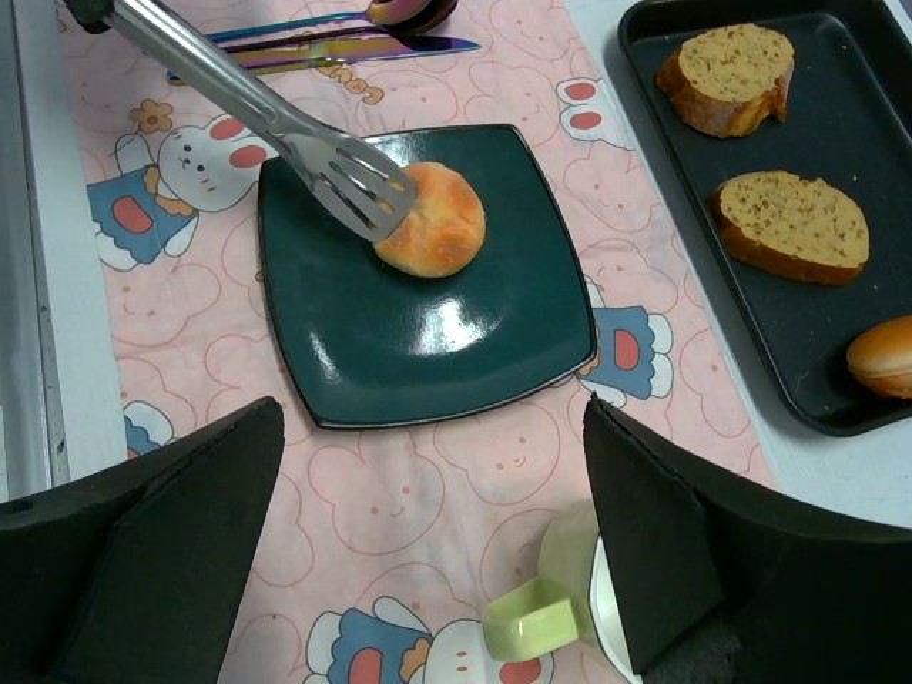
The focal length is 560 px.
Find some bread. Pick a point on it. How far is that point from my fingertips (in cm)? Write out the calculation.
Where the fingertips would meet: pixel (432, 412), depth: about 14.9 cm
Bread: pixel (432, 221), depth: about 31.0 cm
Ahead = object depth - fingertip depth = 31.0 - 14.9 = 16.1 cm
Right of the fingertips: about -0.7 cm
Down from the fingertips: about -8.8 cm
Distance = sqrt(ahead^2 + right^2 + down^2) = sqrt(16.1^2 + (-0.7)^2 + (-8.8)^2) = 18.4 cm
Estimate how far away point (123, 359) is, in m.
0.314
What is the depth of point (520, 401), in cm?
33.4
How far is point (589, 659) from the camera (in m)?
0.298
